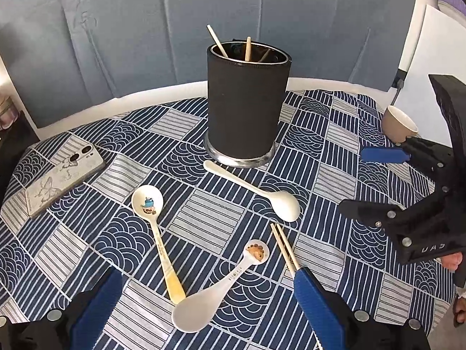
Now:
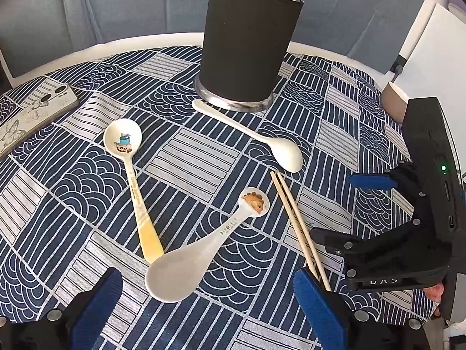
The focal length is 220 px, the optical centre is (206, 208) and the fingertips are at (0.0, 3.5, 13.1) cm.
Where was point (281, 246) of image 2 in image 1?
[278, 286]
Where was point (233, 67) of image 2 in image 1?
[235, 131]
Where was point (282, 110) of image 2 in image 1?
[283, 160]
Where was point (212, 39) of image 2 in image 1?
[214, 108]
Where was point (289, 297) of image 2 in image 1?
[285, 326]
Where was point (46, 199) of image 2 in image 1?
[88, 252]
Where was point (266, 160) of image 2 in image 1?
[267, 213]
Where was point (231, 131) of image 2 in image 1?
[237, 189]
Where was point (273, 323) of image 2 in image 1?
[272, 346]
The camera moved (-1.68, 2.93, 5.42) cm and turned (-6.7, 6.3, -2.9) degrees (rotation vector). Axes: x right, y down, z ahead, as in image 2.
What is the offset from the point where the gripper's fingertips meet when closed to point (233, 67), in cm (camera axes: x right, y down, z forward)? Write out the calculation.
Same point in image 1: (235, 131)
Lens distortion: too large to triangulate
Depth by eye ≈ 21.5 cm
Right of the camera ≈ 3.0 cm
Down from the camera ≈ -16.3 cm
Offset = (right, down, depth) − fingertips = (3.0, -16.3, 21.5) − (0.0, 3.5, 13.1) = (3.0, -19.8, 8.4) cm
Between the fingers? no
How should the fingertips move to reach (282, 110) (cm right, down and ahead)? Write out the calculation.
Same point in image 1: (283, 160)
Lens distortion: too large to triangulate
Depth by eye ≈ 27.8 cm
Right of the camera ≈ 10.8 cm
Down from the camera ≈ -13.9 cm
Offset = (right, down, depth) − fingertips = (10.8, -13.9, 27.8) − (0.0, 3.5, 13.1) = (10.8, -17.4, 14.7) cm
Between the fingers? no
